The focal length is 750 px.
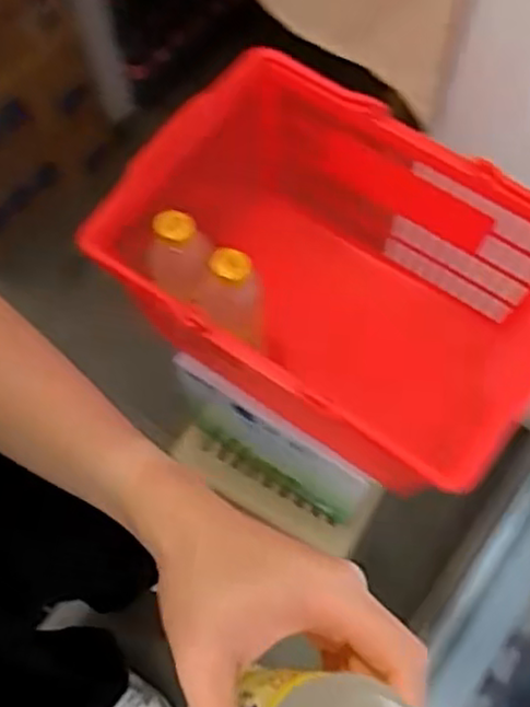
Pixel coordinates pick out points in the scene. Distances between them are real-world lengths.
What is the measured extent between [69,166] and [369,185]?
1.03m

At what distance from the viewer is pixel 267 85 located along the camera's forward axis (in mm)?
741

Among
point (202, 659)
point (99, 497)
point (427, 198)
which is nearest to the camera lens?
point (202, 659)

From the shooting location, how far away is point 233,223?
0.89 metres

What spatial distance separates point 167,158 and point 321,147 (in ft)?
0.54

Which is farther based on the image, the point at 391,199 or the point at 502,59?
the point at 502,59

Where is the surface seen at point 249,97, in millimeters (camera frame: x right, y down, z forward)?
(-15, -258, 756)

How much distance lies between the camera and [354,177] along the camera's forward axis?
81.1 cm

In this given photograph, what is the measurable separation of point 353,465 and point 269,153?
0.35 m

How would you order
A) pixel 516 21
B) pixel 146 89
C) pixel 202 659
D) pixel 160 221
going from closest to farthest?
pixel 202 659
pixel 160 221
pixel 516 21
pixel 146 89

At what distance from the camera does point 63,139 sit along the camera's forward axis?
5.244ft

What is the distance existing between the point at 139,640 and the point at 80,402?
3.632 feet

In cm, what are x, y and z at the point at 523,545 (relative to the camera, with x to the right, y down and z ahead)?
(43.5, 32.2, 126.8)

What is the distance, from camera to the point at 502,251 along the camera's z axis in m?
0.76

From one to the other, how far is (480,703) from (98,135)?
1391 millimetres

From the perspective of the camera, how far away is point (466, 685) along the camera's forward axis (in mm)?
1166

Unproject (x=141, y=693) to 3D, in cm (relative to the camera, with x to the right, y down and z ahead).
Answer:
(-21.3, 58.6, 132.4)

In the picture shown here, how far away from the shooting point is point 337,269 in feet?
2.97

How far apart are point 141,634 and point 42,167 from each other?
945 mm

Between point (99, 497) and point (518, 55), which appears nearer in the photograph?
point (99, 497)

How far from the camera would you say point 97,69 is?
1598mm

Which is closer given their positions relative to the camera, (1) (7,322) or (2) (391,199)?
(1) (7,322)

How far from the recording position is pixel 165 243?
671mm
